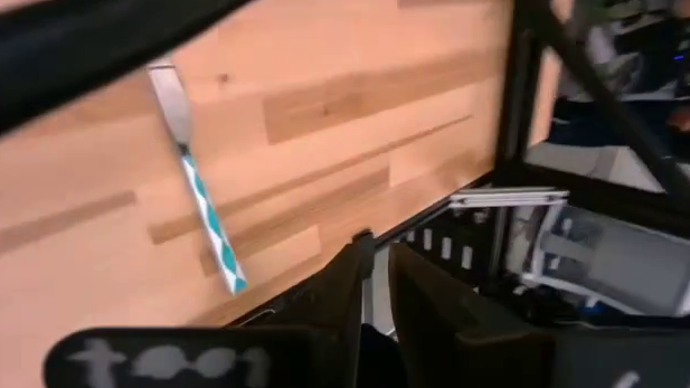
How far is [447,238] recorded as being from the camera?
0.677 meters

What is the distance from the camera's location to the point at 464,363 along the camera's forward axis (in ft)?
0.186

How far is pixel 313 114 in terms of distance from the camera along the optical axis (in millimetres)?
302

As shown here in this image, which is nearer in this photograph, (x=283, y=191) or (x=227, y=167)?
(x=227, y=167)

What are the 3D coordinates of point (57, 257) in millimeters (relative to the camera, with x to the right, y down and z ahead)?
(-167, 37, 208)

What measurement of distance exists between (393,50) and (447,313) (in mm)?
321

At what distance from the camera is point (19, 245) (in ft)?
0.638

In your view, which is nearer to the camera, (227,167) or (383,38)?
(227,167)

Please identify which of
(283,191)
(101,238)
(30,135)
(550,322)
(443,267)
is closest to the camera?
(30,135)

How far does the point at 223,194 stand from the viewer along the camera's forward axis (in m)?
0.267

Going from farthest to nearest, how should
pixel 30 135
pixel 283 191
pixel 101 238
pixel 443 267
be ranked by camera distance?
pixel 443 267 → pixel 283 191 → pixel 101 238 → pixel 30 135

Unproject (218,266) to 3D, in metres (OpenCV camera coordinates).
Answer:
(-0.098, 0.057, 0.282)

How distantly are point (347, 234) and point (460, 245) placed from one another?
0.365m

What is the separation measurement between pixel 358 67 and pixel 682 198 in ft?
1.372

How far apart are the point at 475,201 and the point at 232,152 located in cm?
37.0

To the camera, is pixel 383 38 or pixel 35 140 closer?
pixel 35 140

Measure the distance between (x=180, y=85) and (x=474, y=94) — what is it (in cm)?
36.5

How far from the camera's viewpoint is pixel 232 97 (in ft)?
0.822

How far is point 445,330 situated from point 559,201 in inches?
20.96

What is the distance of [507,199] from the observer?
20.34 inches

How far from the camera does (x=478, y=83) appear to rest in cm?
46.1

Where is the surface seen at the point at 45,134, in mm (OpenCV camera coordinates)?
(-157, -31, 188)

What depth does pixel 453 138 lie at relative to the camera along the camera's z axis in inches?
18.07
